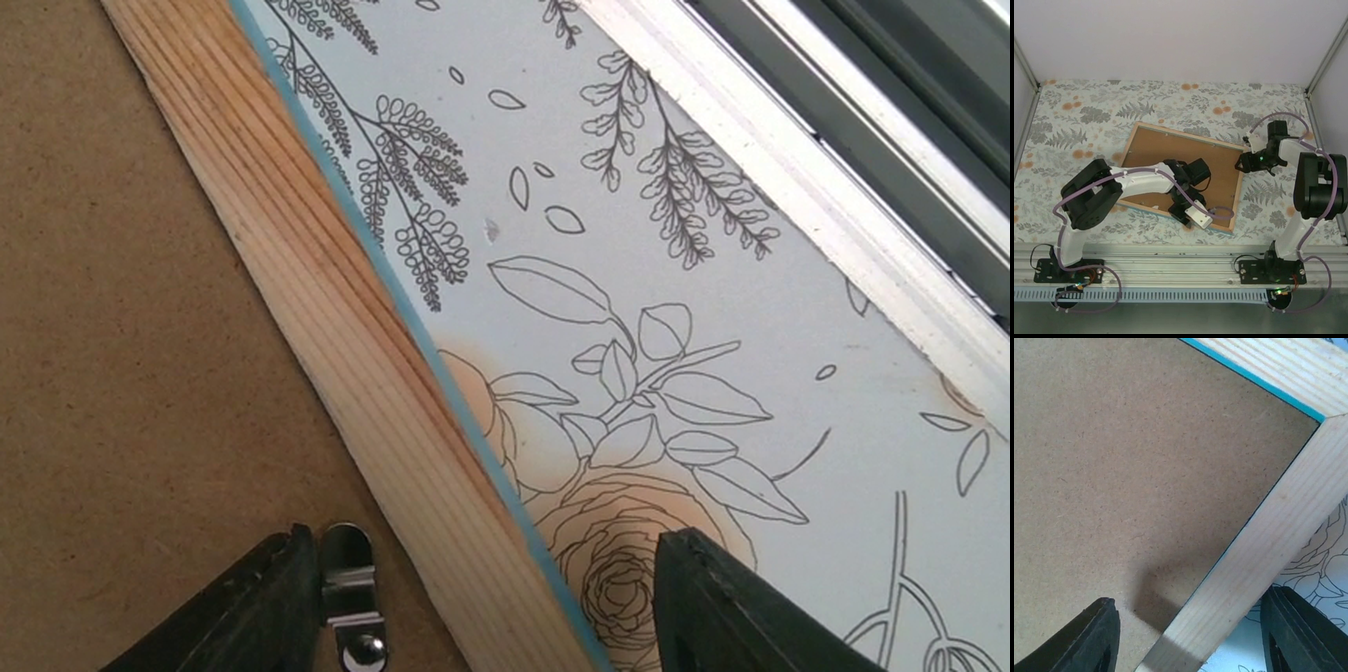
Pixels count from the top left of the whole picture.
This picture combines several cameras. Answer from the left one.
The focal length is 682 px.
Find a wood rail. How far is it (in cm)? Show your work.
Location: (323, 311)
Edge pixels: (292, 352), (387, 299)
Span in the image = √((387 - 292)² + (352 - 299)²) = 109 px
Real span ≈ 1.7 cm
Distance from the camera = focal length · real span / span in the image = 682 · 1.7 / 109 = 10.6 cm
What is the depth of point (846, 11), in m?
0.121
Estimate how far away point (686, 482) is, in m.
0.107
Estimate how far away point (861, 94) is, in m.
0.122
